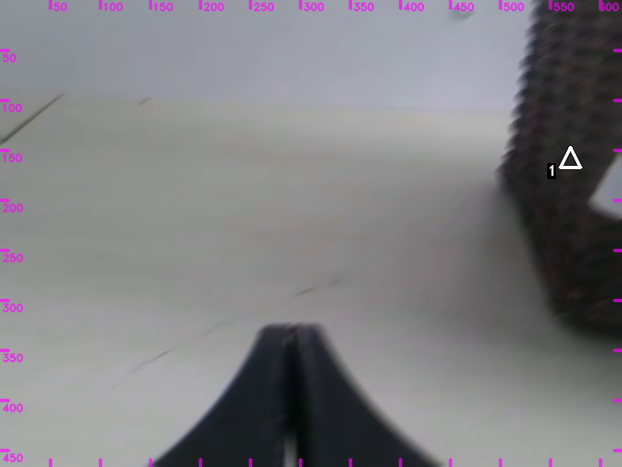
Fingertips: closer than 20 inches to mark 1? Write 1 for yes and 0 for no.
1
